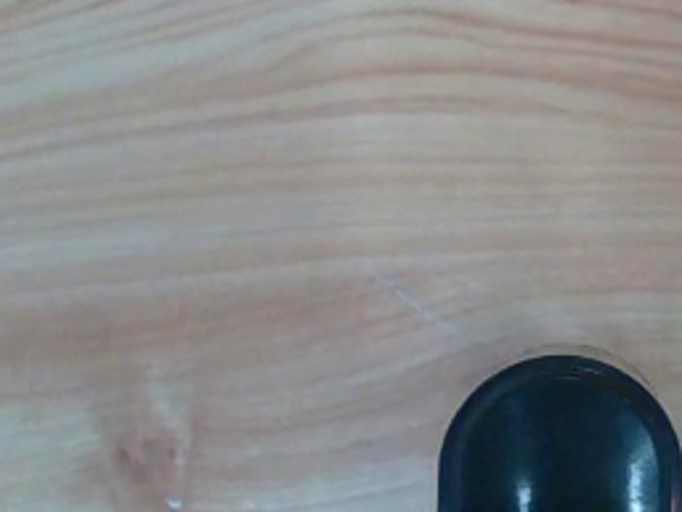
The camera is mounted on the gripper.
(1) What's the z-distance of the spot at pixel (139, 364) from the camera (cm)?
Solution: approximately 21.0 centimeters
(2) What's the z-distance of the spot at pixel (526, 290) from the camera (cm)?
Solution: approximately 19.9 centimeters
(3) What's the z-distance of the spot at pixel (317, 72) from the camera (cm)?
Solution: approximately 21.5 centimeters
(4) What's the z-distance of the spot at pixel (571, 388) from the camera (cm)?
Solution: approximately 12.3 centimeters
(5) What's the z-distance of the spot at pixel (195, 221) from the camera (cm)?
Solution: approximately 21.4 centimeters
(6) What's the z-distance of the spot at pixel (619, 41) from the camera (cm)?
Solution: approximately 20.5 centimeters
